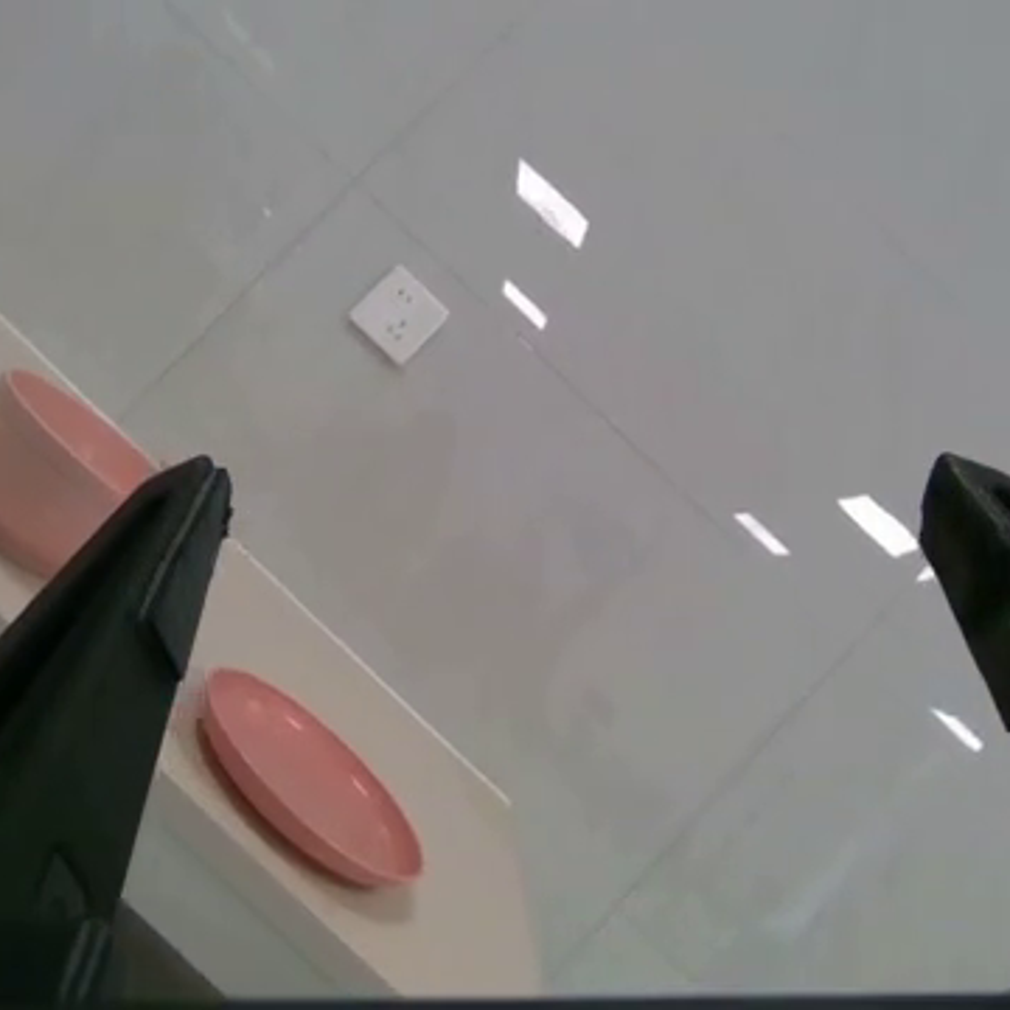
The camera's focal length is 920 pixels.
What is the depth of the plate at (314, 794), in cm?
53.3
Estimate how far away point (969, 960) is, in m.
1.06
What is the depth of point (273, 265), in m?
1.09
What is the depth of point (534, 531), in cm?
107.3
